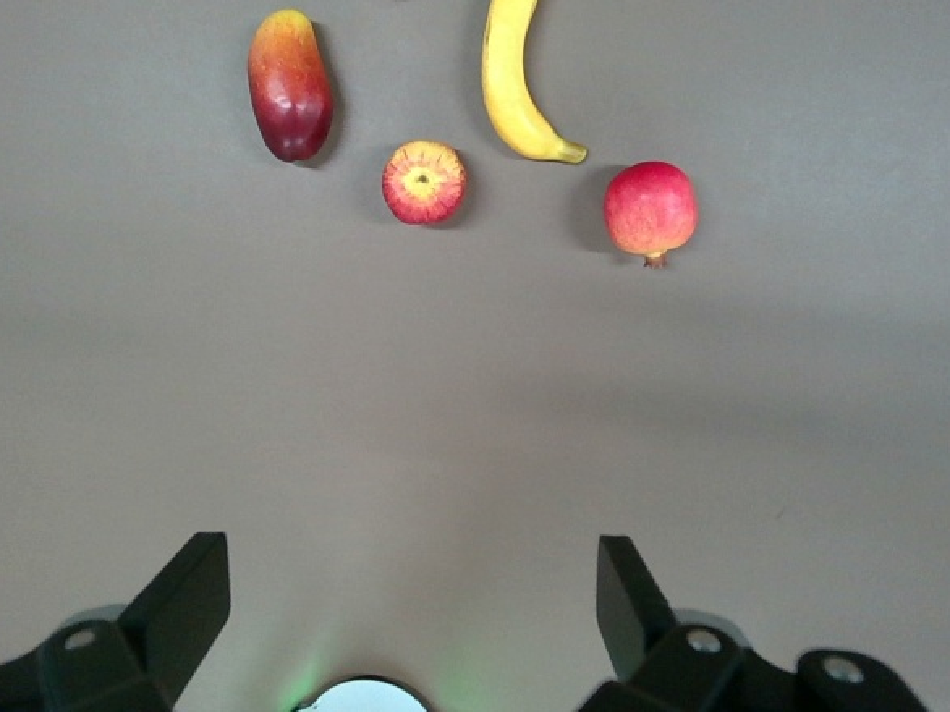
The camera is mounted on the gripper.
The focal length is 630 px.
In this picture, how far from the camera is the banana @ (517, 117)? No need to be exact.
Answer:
around 52 centimetres
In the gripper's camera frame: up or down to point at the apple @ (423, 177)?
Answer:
up
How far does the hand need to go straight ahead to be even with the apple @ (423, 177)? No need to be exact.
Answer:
around 36 centimetres
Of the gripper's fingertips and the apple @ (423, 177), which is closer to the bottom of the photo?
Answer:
the gripper's fingertips
